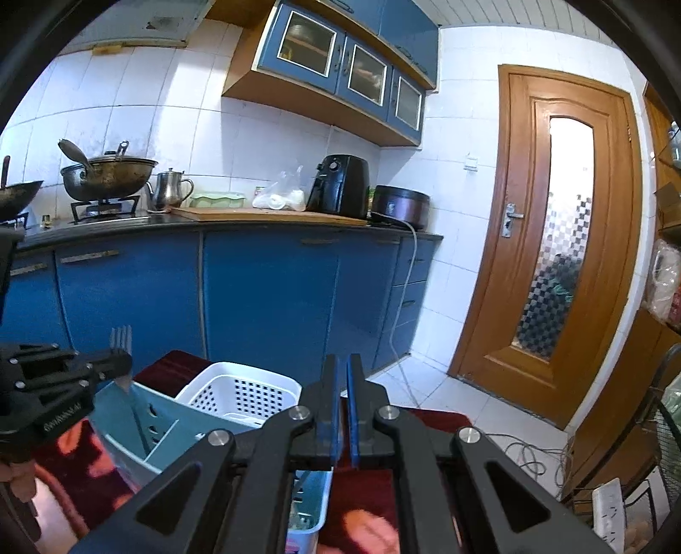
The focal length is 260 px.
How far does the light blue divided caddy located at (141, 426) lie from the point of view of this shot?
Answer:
16.6 centimeters
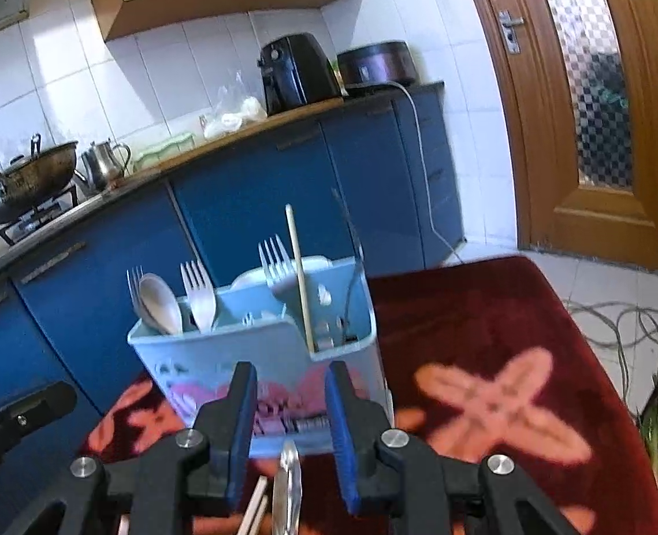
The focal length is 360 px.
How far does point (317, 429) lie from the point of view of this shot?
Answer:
26.6 centimeters
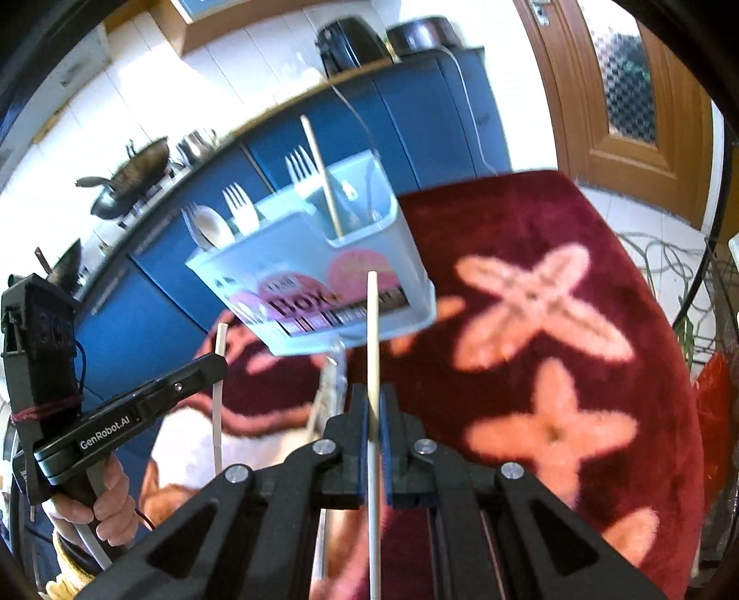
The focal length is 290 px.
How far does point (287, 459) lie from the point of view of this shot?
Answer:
7.3 centimeters
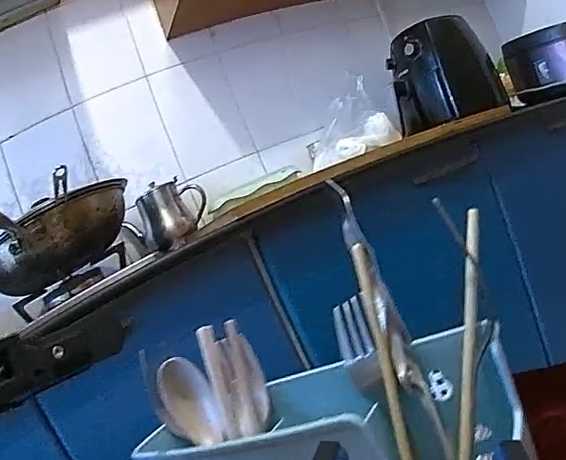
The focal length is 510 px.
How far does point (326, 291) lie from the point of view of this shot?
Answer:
77.2 centimeters
